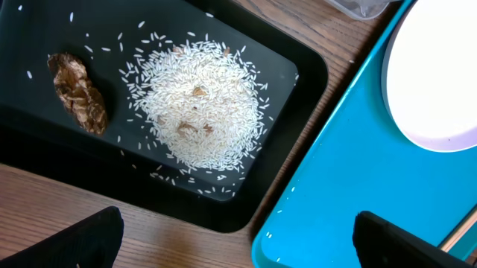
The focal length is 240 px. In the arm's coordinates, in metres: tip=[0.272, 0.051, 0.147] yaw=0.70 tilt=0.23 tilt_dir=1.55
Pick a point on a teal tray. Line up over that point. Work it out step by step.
Teal tray: at (365, 171)
Where the gripper would land: (215, 128)
Gap right in the picture: about 0.175 m
Gap up in the picture: about -0.060 m
Picture right, in the arm's axes = (cos(yaw), sin(yaw)) = (cos(0.70), sin(0.70)) = (0.765, 0.644)
Picture up, in the arm's axes = (-sin(yaw), cos(yaw)) = (-0.644, 0.765)
Move = gap right * picture right + gap up * picture up = 0.175 * (0.765, 0.644) + (-0.060) * (-0.644, 0.765) = (0.173, 0.067) m
Goal = tip + move = (0.272, 0.051) + (0.173, 0.067) = (0.445, 0.118) m
Length of the move = sqrt(0.173^2 + 0.067^2) = 0.186 m
Lined up already (within 0.02 m)? 0.186 >= 0.02, so no
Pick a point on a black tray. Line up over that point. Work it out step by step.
Black tray: at (48, 147)
Where the gripper would land: (215, 128)
Gap right in the picture: about -0.151 m
Gap up in the picture: about -0.013 m
Picture right, in the arm's axes = (cos(yaw), sin(yaw)) = (cos(0.70), sin(0.70)) = (0.765, 0.644)
Picture up, in the arm's axes = (-sin(yaw), cos(yaw)) = (-0.644, 0.765)
Move = gap right * picture right + gap up * picture up = -0.151 * (0.765, 0.644) + (-0.013) * (-0.644, 0.765) = (-0.107, -0.107) m
Goal = tip + move = (0.272, 0.051) + (-0.107, -0.107) = (0.165, -0.056) m
Length of the move = sqrt((-0.107)^2 + (-0.107)^2) = 0.151 m
Lined up already (within 0.02 m)? 0.151 >= 0.02, so no
